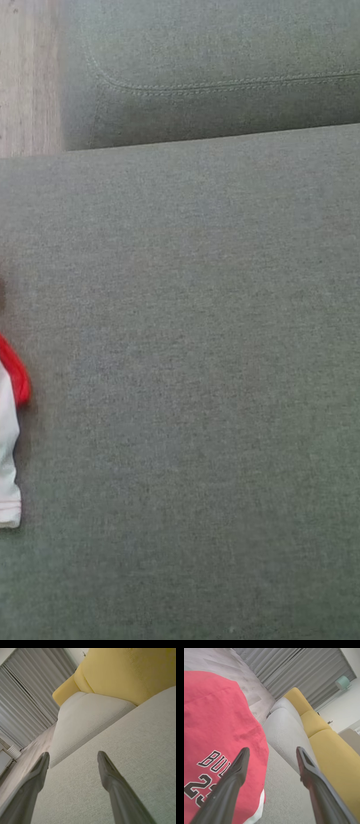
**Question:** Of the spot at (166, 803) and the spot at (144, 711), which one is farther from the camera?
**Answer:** The spot at (144, 711).

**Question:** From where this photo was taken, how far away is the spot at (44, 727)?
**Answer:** Around 3636 millimeters.

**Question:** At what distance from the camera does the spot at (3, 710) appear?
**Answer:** Around 3268 millimeters.

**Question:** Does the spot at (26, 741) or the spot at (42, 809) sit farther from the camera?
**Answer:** The spot at (26, 741).

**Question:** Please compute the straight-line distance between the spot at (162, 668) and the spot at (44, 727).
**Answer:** Around 3527 millimeters.

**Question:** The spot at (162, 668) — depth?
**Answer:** Around 506 millimeters.

